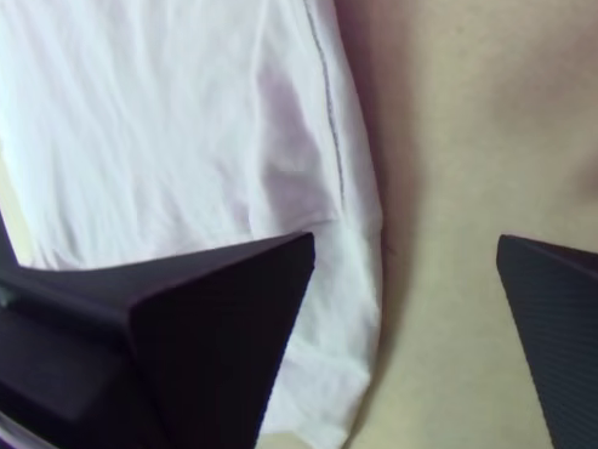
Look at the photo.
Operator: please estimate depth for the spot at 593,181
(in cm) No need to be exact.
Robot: 10
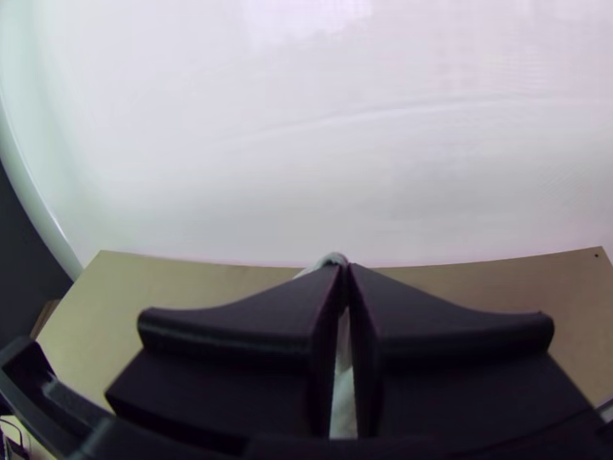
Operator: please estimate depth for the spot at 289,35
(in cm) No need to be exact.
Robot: 28
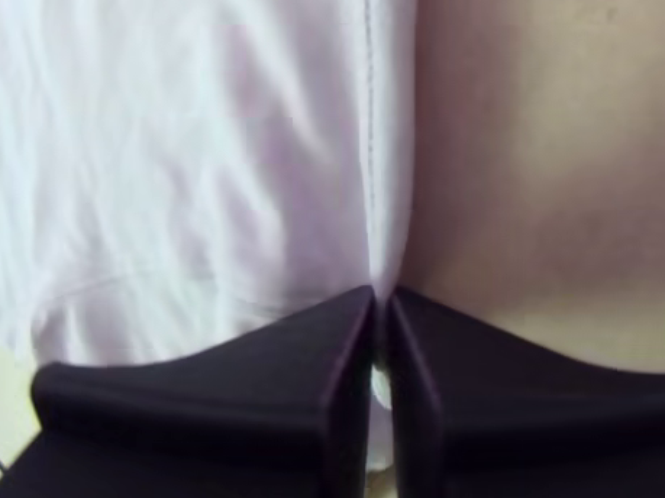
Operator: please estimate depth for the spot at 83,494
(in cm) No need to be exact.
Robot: 4
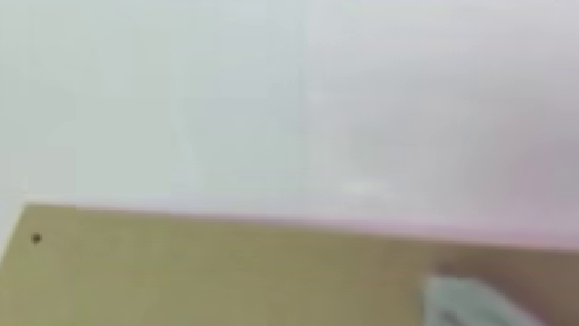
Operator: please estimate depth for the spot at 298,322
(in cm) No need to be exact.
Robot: 28
